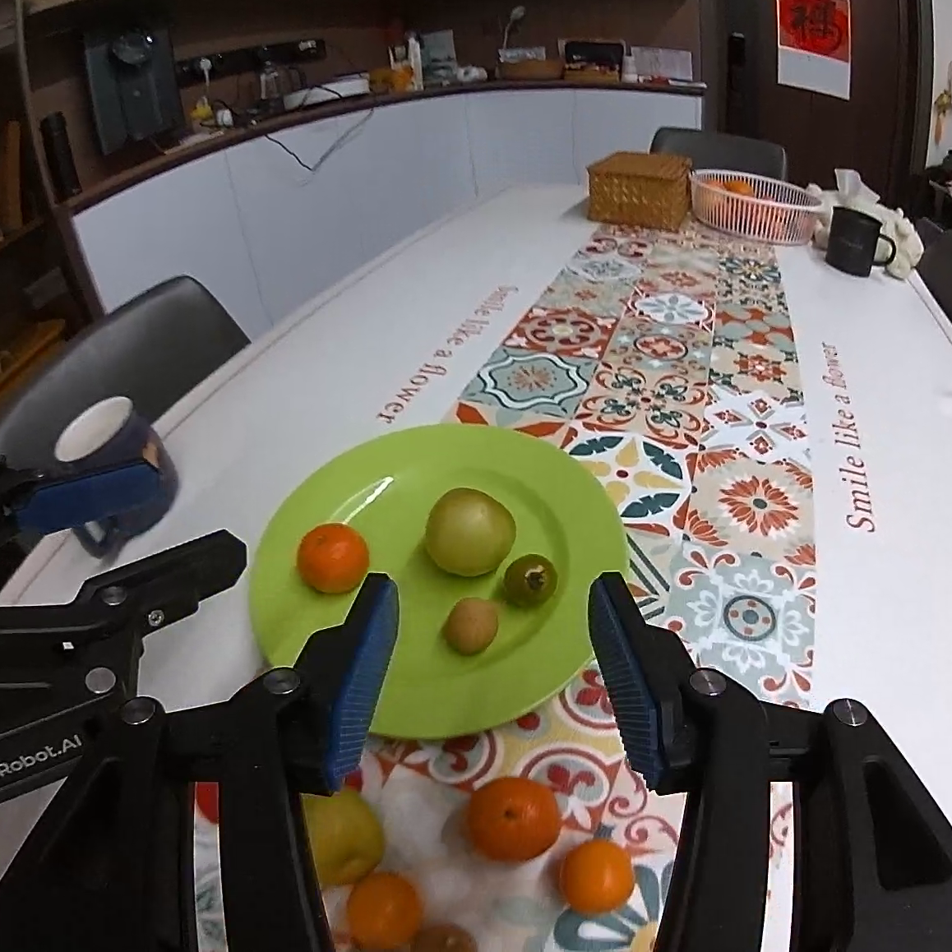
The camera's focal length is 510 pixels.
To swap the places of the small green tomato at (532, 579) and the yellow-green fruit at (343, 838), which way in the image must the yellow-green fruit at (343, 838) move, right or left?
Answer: right
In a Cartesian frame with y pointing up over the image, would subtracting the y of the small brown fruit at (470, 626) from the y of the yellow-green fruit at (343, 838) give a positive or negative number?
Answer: negative
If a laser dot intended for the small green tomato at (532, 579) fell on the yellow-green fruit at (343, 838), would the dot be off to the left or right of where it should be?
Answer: left
